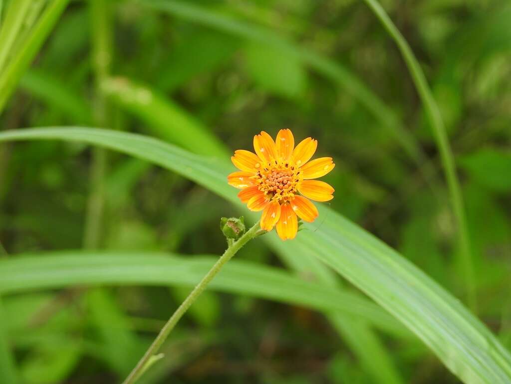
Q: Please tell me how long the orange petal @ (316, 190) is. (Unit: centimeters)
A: 1 centimeter
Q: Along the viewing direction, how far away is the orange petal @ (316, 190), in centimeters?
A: 24 centimeters
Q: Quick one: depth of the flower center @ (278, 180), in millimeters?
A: 242 millimeters
